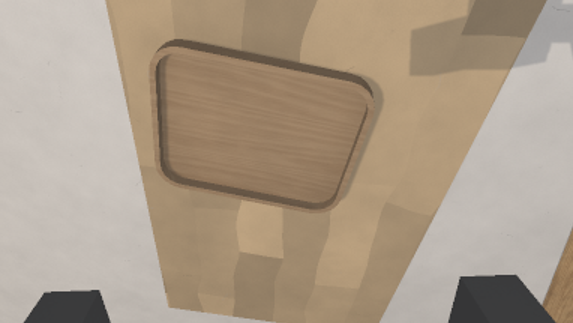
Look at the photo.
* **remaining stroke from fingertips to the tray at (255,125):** 18.9 centimeters
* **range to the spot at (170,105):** 26.7 centimeters
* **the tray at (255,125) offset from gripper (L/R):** left by 1.1 centimeters
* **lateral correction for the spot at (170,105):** left
